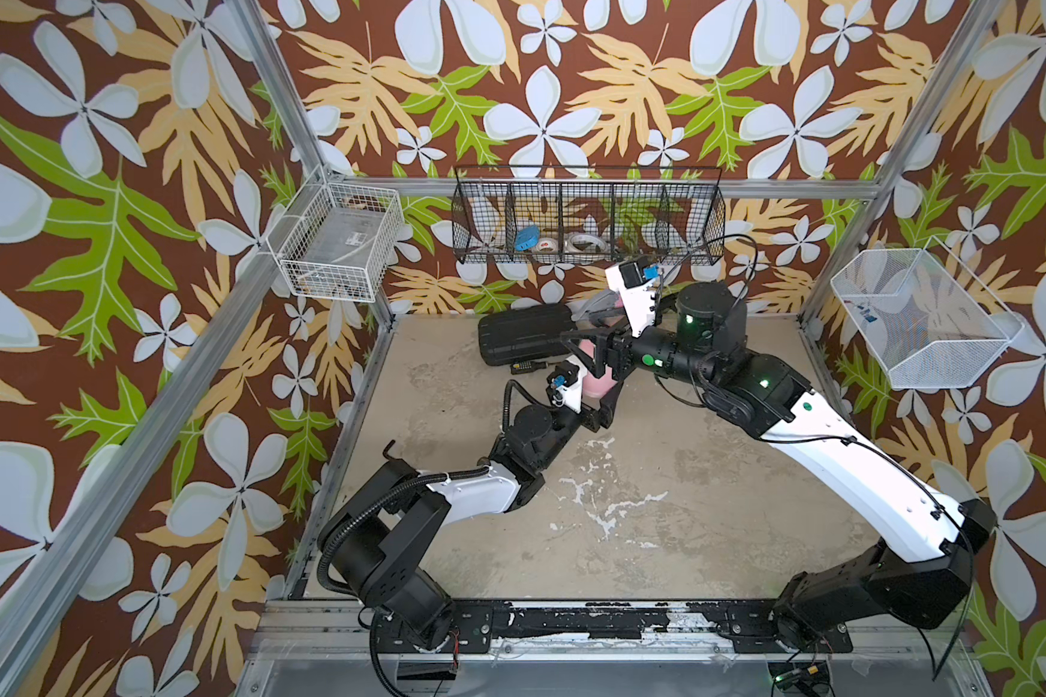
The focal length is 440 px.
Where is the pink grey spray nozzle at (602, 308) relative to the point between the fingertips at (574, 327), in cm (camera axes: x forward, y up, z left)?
3.1, 3.1, -4.1
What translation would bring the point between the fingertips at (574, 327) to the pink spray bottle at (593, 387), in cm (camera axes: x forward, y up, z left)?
13.1, -9.2, -3.2
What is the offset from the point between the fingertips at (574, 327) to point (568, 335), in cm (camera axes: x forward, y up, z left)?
-4.2, -1.3, 0.9
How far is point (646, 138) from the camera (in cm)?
88.4
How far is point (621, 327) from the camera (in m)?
0.545
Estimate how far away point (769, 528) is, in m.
0.871
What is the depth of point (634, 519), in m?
0.881
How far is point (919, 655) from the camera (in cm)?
73.3
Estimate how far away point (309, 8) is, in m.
0.726
